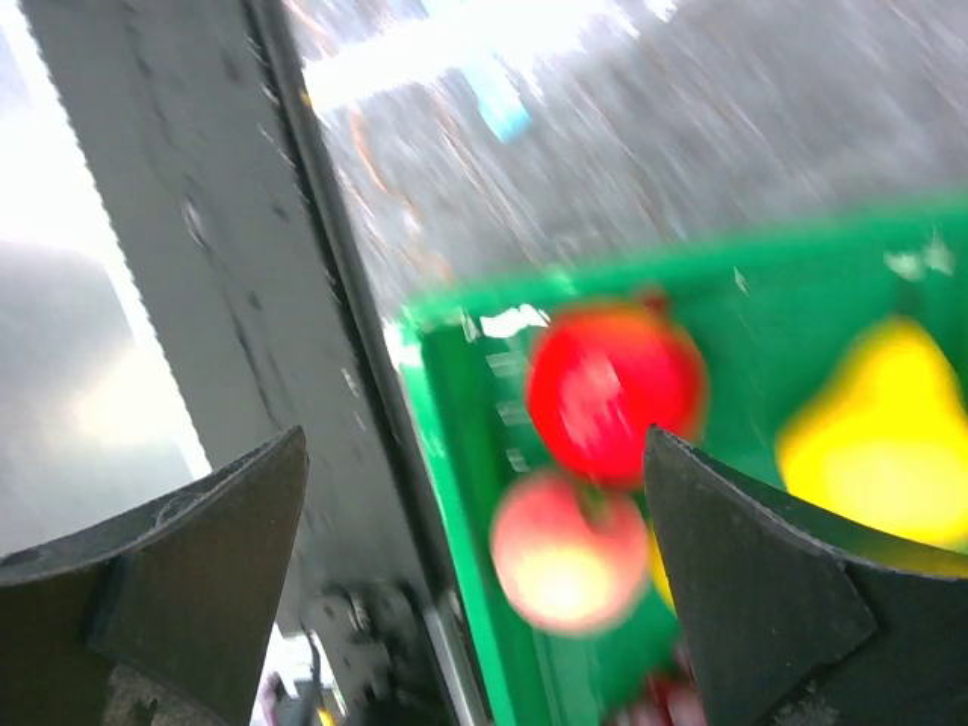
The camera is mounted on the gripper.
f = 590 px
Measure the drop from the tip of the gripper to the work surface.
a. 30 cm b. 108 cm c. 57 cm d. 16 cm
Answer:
d. 16 cm
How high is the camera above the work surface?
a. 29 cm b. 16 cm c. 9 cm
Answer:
a. 29 cm
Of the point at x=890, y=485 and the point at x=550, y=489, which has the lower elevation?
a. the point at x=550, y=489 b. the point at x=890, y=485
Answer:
a. the point at x=550, y=489
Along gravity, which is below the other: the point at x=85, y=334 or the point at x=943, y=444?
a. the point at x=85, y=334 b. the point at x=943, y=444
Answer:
a. the point at x=85, y=334
